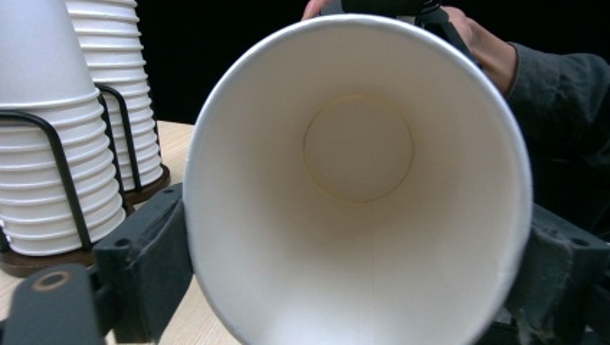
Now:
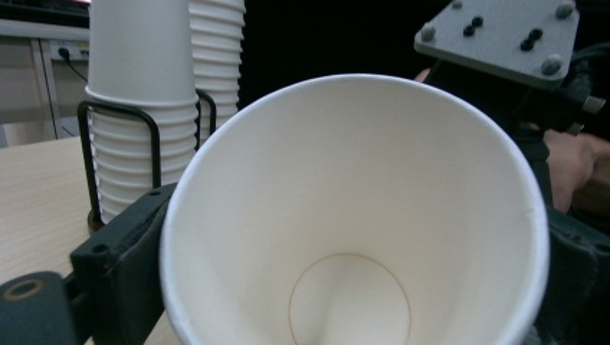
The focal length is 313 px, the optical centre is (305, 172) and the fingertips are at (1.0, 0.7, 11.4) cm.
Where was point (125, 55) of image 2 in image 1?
out of view
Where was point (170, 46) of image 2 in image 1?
[49, 40]
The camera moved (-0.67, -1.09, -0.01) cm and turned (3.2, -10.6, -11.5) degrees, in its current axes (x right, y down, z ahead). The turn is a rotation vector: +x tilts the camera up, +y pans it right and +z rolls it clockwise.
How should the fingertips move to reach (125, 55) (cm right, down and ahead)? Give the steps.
Same point in image 1: out of view, so can't triangulate
Depth by eye ≈ 23.1 cm
Right of the camera ≈ -13.4 cm
Down from the camera ≈ -8.8 cm
From the fingertips = (right, down, depth) - fingertips = (-13.4, -8.8, 23.1) - (1.0, 0.7, 11.4) = (-14.4, -9.5, 11.7) cm
Between the fingers? no
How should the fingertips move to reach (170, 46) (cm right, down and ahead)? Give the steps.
Same point in image 1: (49, 40)
Lens distortion: small
With the camera's turn undone = (49, 40) rotated by (-3.2, 10.6, 11.5) degrees = (162, 37)
Shift in y = 37 - 46 = -9 px, too small to triangulate
Depth by eye ≈ 24.3 cm
Right of the camera = (x - centre x) × depth / focal length = (170 - 305) × 24.3 / 313 = -10.5 cm
Down from the camera = (y - centre y) × depth / focal length = (46 - 172) × 24.3 / 313 = -9.8 cm
From the fingertips = (right, down, depth) - fingertips = (-10.5, -9.8, 24.3) - (1.0, 0.7, 11.4) = (-11.5, -10.5, 12.9) cm
Between the fingers? no
